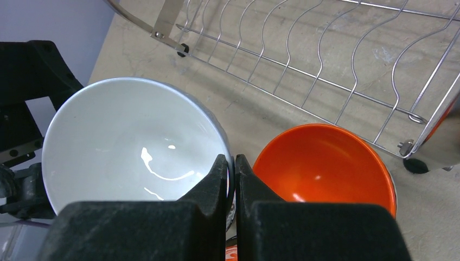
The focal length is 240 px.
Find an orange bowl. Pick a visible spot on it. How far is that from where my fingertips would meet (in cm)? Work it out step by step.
Where the fingertips would meet: at (231, 158), depth ≈ 15.0 cm
Orange bowl: at (318, 165), depth ≈ 20.5 cm
Ahead = object depth - fingertip depth = 20.5 - 15.0 = 5.5 cm
Right of the fingertips ≈ 7.5 cm
Down from the fingertips ≈ 1.2 cm
Total distance = √(ahead² + right² + down²) = √(5.5² + 7.5² + 1.2²) = 9.4 cm
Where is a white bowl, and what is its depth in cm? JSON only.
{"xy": [136, 138], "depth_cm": 16.2}
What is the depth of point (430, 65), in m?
0.23
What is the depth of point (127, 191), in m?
0.16
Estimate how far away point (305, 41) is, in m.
0.30
